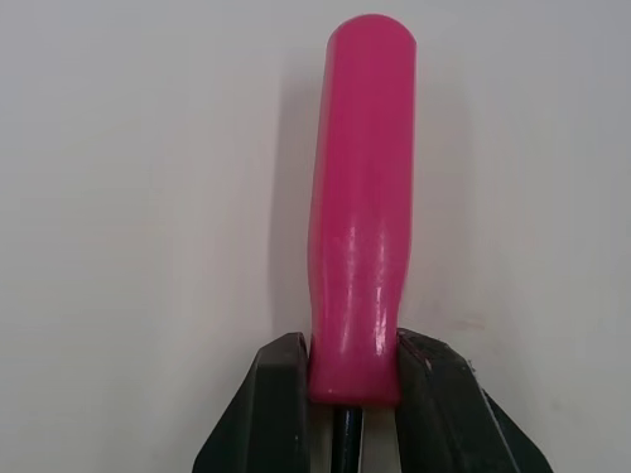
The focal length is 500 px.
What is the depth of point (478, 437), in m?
0.064
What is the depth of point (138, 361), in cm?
10.4
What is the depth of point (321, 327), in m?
0.090
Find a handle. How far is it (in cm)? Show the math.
Position in the image: (361, 211)
Endpoints: (312, 208), (411, 212)
Span in pixels = √((411 − 312)² + (212 − 208)²) = 99 px
True span ≈ 1.9 cm
Distance from the camera = focal length × true span ÷ span in pixels = 500 × 1.9 ÷ 99 = 9.6 cm
